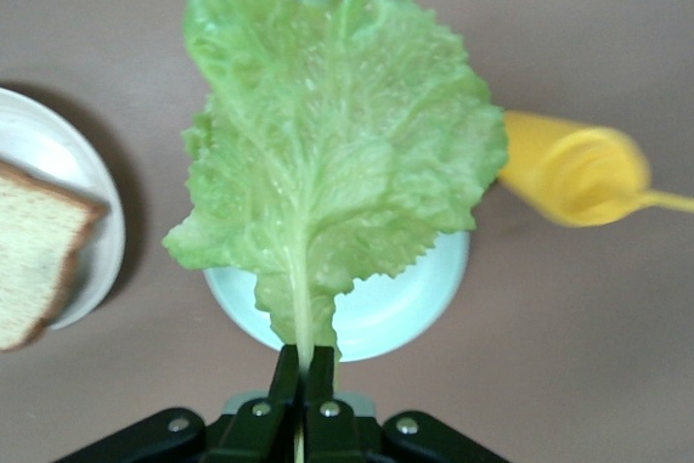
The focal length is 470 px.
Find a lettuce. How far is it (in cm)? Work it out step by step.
Location: (344, 144)
Endpoints: (206, 268), (416, 6)
Size in the image = √((416 − 206)² + (268 − 6)²) = 336 px
Physical size ≈ 11.4 cm
Depth = focal length × physical size ÷ size in the image = 470 × 11.4 ÷ 336 = 15.9 cm
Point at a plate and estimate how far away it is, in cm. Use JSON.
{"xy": [12, 128], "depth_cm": 35.1}
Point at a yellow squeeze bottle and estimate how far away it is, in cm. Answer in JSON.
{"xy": [582, 174], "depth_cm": 22.1}
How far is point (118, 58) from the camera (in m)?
0.347
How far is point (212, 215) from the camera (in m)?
0.164
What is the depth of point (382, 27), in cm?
15.0
